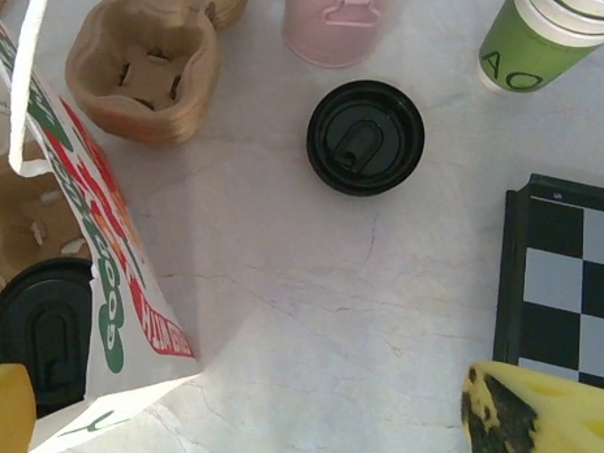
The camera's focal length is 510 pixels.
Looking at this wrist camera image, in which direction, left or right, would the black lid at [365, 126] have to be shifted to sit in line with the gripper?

left

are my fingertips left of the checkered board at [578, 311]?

yes

